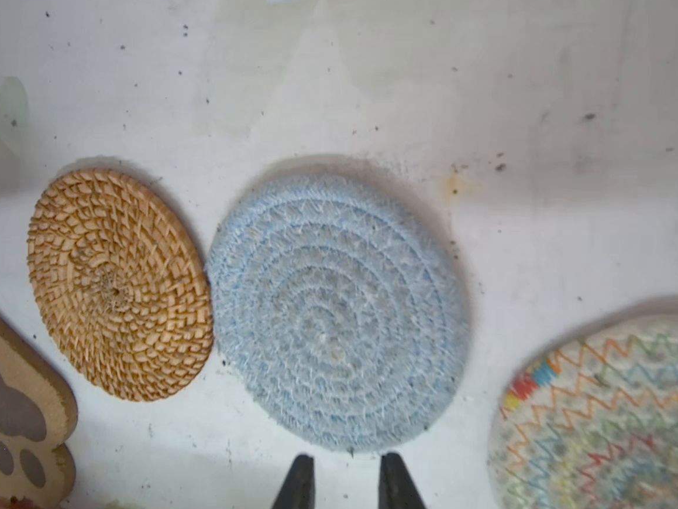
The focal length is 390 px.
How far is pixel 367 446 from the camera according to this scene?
0.522ft

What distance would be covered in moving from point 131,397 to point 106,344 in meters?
0.028

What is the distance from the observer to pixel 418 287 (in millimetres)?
137

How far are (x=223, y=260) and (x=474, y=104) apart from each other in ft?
0.356

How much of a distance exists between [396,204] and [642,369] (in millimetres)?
90

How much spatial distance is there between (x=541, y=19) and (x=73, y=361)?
9.77 inches

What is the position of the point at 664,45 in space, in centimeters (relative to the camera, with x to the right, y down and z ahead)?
(8.9, -5.3, 10.5)

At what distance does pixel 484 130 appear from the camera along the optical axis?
12.4cm

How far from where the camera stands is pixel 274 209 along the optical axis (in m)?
0.148

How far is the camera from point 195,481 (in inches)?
8.21

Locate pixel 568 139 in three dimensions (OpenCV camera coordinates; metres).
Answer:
(0.070, -0.032, 0.117)

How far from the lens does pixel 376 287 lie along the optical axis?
0.142 m

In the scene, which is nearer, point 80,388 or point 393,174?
point 393,174

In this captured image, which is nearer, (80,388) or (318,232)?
(318,232)

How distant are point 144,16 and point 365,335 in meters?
0.143

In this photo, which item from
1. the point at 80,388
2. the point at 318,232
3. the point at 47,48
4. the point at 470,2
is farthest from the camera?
the point at 80,388

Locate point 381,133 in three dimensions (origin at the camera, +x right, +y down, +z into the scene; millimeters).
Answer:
(15, -39, 135)

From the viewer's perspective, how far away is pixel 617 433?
0.128 metres

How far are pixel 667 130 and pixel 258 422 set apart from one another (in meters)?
0.184

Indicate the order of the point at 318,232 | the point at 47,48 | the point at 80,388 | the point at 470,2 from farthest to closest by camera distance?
the point at 80,388 > the point at 47,48 > the point at 318,232 > the point at 470,2

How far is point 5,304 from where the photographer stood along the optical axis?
0.731ft

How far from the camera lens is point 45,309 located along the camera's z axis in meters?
0.204

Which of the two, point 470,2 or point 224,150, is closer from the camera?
point 470,2
